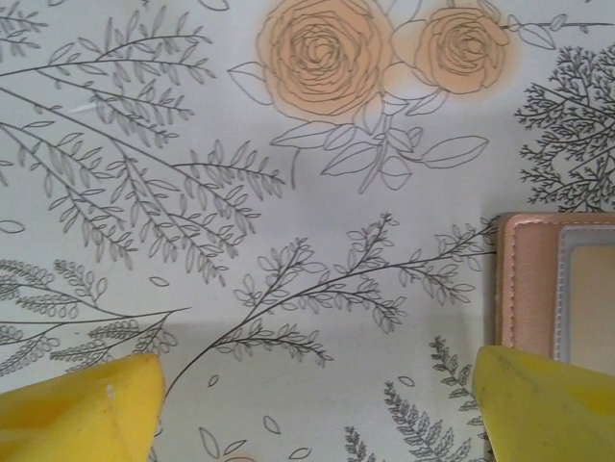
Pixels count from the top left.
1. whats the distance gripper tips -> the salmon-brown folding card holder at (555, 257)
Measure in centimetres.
7.9 centimetres
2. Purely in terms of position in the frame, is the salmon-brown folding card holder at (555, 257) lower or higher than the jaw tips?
higher
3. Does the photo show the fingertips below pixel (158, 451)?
no
